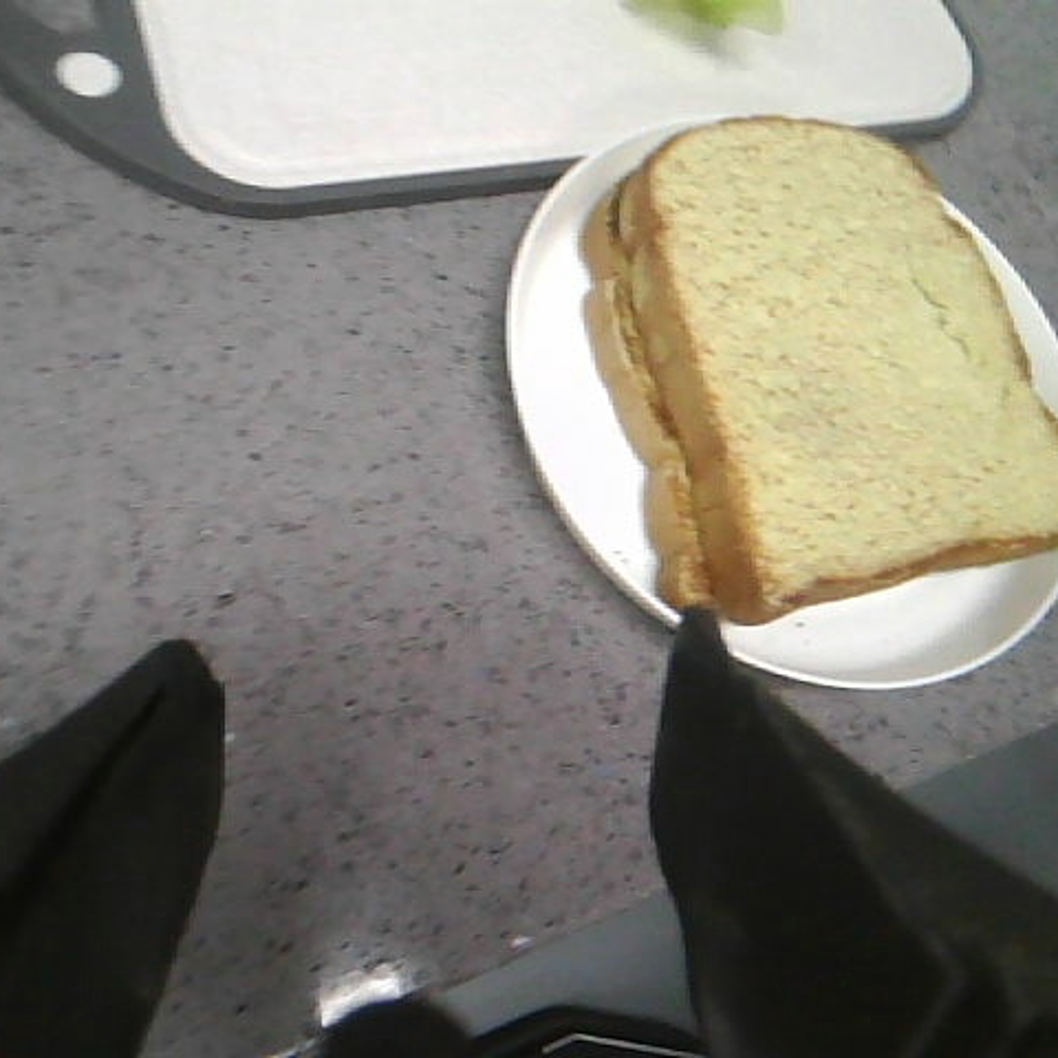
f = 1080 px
1. How do I get the plate at pixel (929, 629) to the location of the cutting board at pixel (311, 104)? Answer in camera directions: left/right, up/down, forward/back.
[a] right 17 centimeters / down 15 centimeters / forward 2 centimeters
[b] right 17 centimeters / up 15 centimeters / forward 2 centimeters
[c] left 17 centimeters / down 15 centimeters / forward 2 centimeters
[d] left 17 centimeters / up 15 centimeters / forward 2 centimeters
[d]
2. With the gripper camera view in mind, would the bread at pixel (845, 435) be narrower than 5 centimeters?
[a] No
[b] Yes
[a]
3. Which way, right or left, should the bread be shifted to be centred horizontally in the image?
[a] right
[b] left
[b]
4. On the screen, to get to the bread, which vertical direction does the cutting board at pixel (311, 104) need to take?
[a] down
[b] up
[a]
